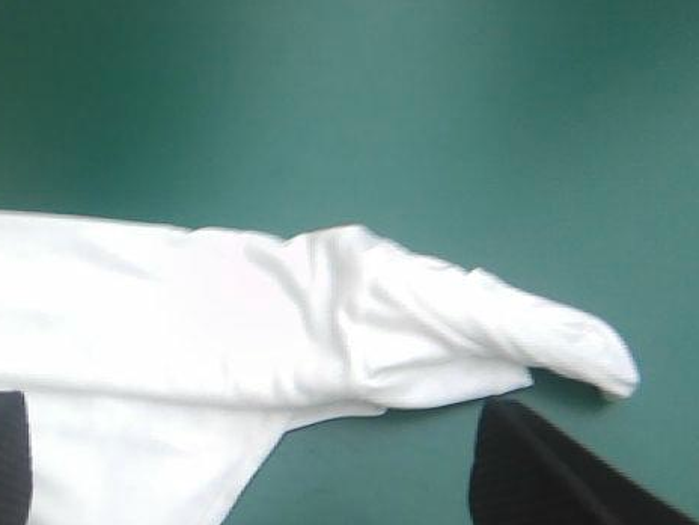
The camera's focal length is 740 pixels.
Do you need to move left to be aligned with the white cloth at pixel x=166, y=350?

Yes.

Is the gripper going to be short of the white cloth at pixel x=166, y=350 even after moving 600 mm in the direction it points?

No.

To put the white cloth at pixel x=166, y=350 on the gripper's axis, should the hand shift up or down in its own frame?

Down.

